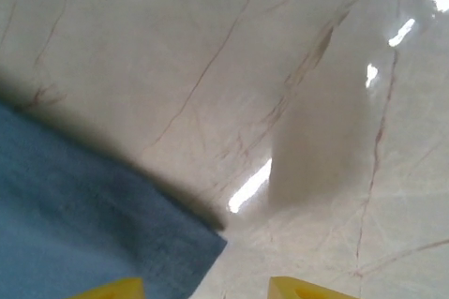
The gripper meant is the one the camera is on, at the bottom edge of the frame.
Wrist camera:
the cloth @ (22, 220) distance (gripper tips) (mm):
57
